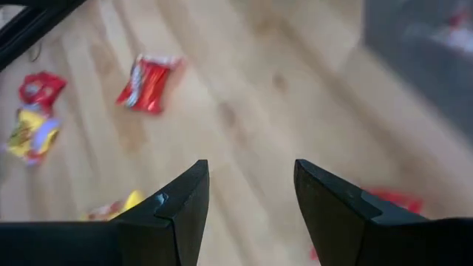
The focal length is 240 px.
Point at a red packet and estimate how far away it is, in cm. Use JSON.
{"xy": [140, 97], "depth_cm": 30.5}
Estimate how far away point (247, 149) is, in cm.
25.5
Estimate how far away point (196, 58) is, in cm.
31.2
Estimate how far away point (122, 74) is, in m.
0.35
